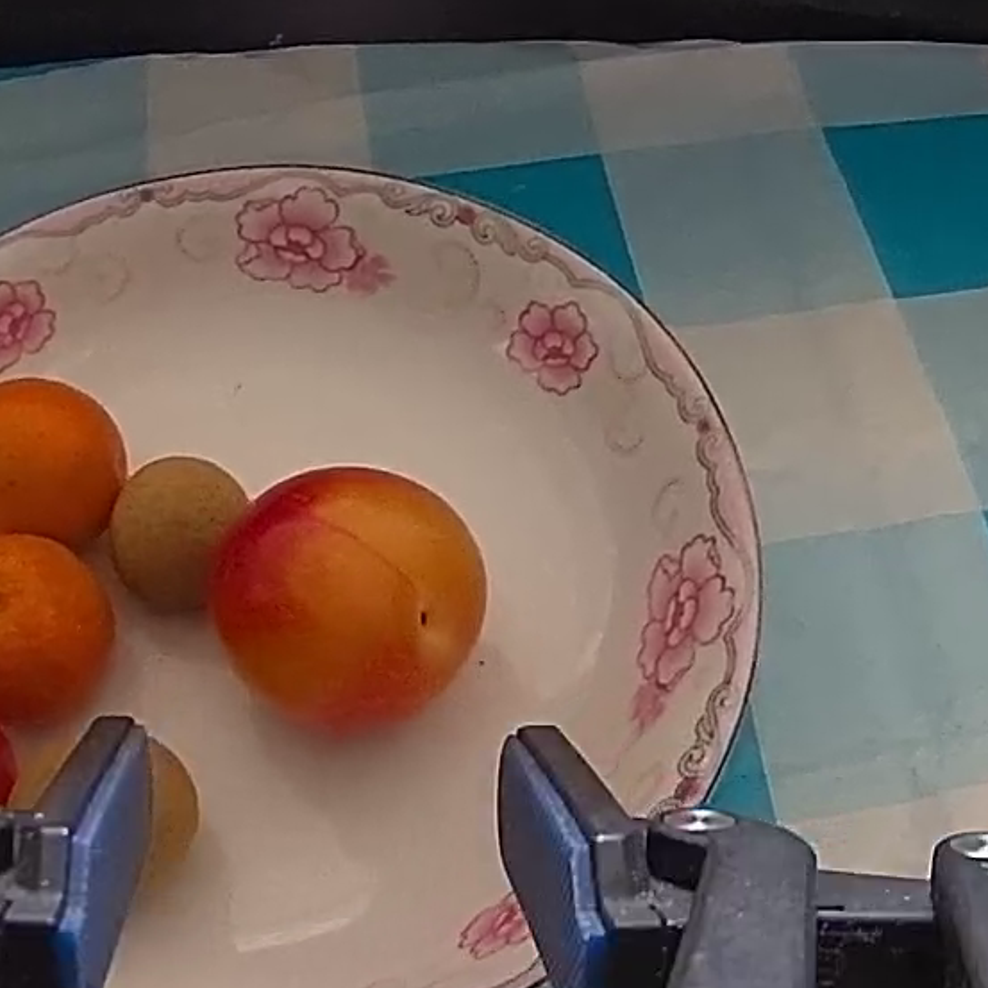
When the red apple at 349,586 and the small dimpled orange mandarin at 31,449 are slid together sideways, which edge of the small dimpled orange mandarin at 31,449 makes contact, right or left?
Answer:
Right.
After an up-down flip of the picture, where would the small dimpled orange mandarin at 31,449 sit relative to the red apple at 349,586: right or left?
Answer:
Left.
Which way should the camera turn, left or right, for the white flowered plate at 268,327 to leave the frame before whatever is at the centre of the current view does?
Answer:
Right.
